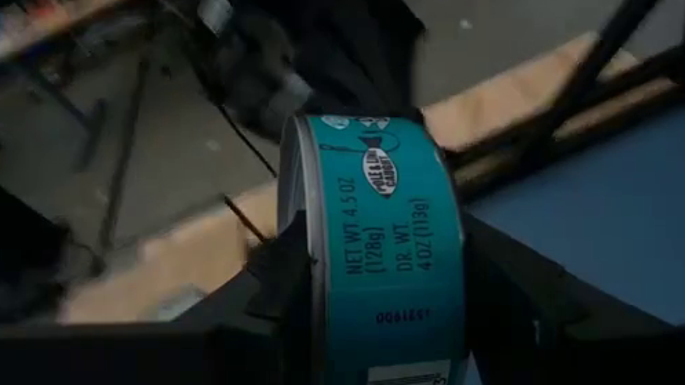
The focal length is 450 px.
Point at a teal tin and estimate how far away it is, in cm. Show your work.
Pixel: (364, 177)
Opposite edges: (314, 261), (460, 257)
Size in pixels = sqrt((460 - 314)^2 + (261 - 257)^2) = 146 px
Physical size ≈ 2.9 cm
Depth = focal length * physical size / size in pixels = 450 * 2.9 / 146 = 8.9 cm
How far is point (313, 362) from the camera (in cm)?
7.8
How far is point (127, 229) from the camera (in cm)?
212.0
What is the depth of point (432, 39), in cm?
233.7
